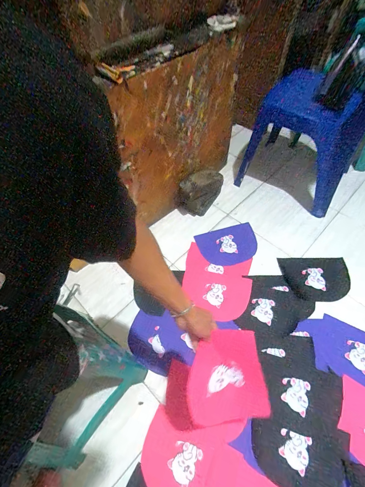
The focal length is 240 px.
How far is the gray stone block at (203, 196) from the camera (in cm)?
119.9
